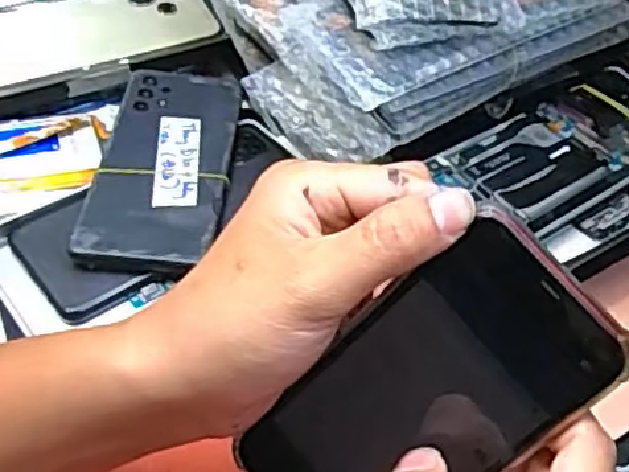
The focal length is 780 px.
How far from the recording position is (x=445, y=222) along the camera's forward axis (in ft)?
0.872

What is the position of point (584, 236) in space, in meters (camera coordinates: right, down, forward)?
(0.139, 0.000, 0.397)

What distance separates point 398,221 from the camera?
259mm

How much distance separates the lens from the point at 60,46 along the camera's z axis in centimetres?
54.3

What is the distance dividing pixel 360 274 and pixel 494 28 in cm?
19.8

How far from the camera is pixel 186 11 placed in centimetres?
56.4

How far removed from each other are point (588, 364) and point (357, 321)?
84 millimetres

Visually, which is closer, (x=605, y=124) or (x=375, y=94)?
(x=375, y=94)

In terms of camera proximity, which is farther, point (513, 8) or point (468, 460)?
point (513, 8)

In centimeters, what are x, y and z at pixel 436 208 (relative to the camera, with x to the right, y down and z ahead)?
(4.2, -1.0, 26.6)

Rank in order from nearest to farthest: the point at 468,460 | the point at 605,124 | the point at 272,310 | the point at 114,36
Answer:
1. the point at 272,310
2. the point at 468,460
3. the point at 605,124
4. the point at 114,36

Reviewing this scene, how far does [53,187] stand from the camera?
46.6 cm

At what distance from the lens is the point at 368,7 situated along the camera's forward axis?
386 mm

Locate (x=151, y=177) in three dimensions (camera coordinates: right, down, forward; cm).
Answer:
(-9.2, -3.4, 45.2)

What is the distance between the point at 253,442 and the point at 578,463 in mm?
128

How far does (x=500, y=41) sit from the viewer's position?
40.4 cm

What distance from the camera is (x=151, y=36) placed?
548 mm

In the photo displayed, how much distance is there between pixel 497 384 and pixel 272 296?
87 mm

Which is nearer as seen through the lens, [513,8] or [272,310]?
[272,310]

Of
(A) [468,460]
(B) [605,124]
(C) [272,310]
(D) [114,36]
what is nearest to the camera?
(C) [272,310]

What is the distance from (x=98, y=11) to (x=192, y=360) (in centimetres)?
36.6

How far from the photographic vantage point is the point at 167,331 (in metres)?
0.280

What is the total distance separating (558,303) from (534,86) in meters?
0.233
